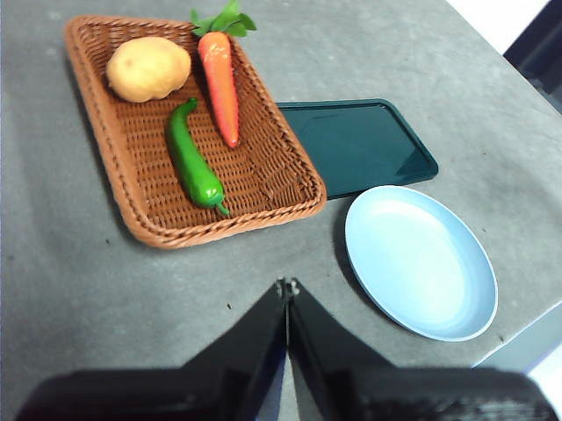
find the forward offset of the plate at (420,263) from the fingertips along the gripper's pointing direction
(A) 30.9 cm
(B) 14.7 cm
(C) 7.0 cm
(A)
does the brown wicker basket at (274,186) fall within 20 cm of gripper tips
(A) Yes
(B) No
(B)
In the left-right direction, how far is the pepper at (199,181) from the fingers?
(A) right 8.3 cm
(B) left 8.3 cm
(B)
What lateral offset separates the plate at (420,263) from the gripper's fingertips?
(A) right 15.8 cm
(B) left 15.8 cm
(A)
